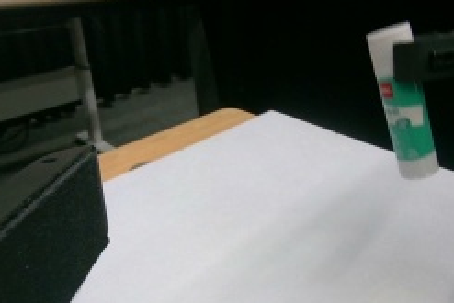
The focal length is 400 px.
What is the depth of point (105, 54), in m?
2.267
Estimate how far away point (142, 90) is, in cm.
260.2
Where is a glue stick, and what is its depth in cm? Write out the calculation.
Position in the image: (403, 105)
Edges: (387, 27), (423, 177)
Apparent span = √((423 − 387)² + (177 − 27)²) = 154 px
Actual span ≈ 9.7 cm
Distance = focal length × actual span ÷ apparent span = 400 × 9.7 ÷ 154 = 25.2 cm
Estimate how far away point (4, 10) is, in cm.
98.7
